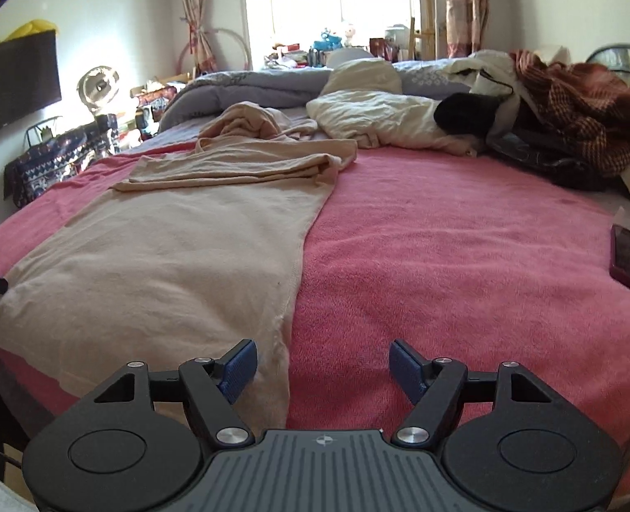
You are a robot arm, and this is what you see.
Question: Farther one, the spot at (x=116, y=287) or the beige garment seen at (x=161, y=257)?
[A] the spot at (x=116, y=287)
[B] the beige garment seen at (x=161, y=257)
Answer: [B]

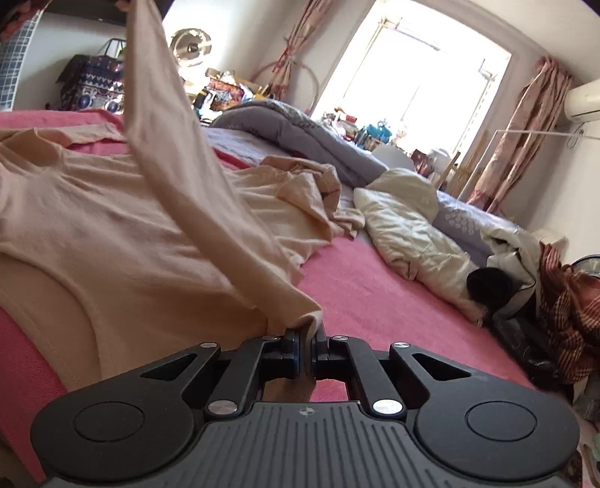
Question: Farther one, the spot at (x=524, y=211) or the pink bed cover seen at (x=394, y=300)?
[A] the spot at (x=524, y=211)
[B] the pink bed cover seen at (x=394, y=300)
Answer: [A]

